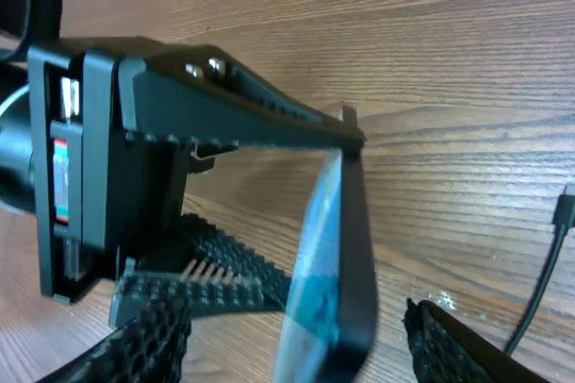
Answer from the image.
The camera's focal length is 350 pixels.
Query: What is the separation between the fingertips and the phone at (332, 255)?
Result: 2.6 cm
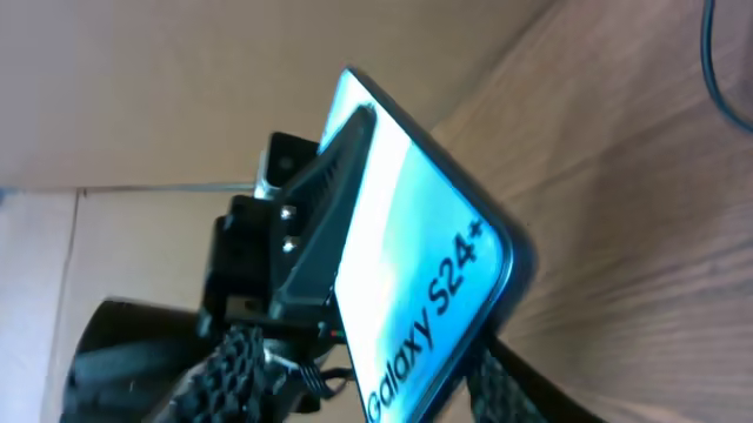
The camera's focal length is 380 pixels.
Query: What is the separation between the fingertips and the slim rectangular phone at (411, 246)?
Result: 2.9 cm
